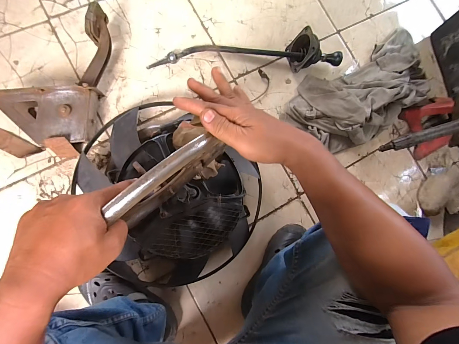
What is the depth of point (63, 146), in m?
0.634
